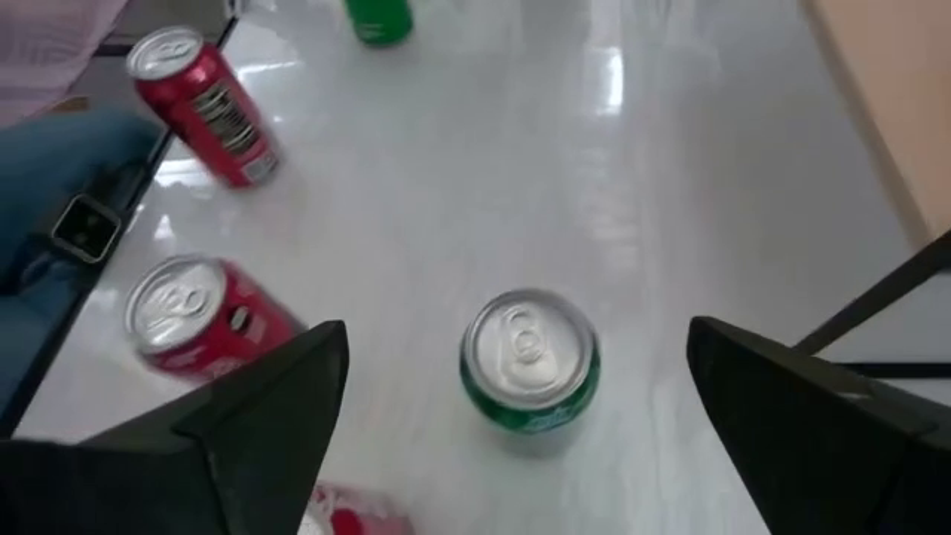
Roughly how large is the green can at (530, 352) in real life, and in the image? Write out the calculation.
Actual span ≈ 6.3 cm
Edges: (530, 290), (530, 433)
Span in pixels = 433 − 290 = 143 px
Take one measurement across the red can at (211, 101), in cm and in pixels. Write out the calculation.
Actual span ≈ 6.2 cm
Edges: (175, 134), (235, 81)
Span in pixels = √((235 − 175)² + (134 − 81)²) = 80 px
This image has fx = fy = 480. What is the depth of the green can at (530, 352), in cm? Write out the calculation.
Distance = focal length × actual span / span in pixels = 480 × 6.3 / 143 = 21.1 cm
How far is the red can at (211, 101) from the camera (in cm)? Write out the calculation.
Distance = focal length × actual span / span in pixels = 480 × 6.2 / 80 = 37.2 cm
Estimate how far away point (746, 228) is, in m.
0.364
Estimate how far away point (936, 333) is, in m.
0.311
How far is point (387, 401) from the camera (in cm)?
33.0
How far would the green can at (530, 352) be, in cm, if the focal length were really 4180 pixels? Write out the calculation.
Distance = focal length × actual span / span in pixels = 4180 × 6.3 / 143 = 184.2 cm
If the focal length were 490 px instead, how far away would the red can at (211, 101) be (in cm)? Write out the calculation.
Distance = focal length × actual span / span in pixels = 490 × 6.2 / 80 = 38.0 cm
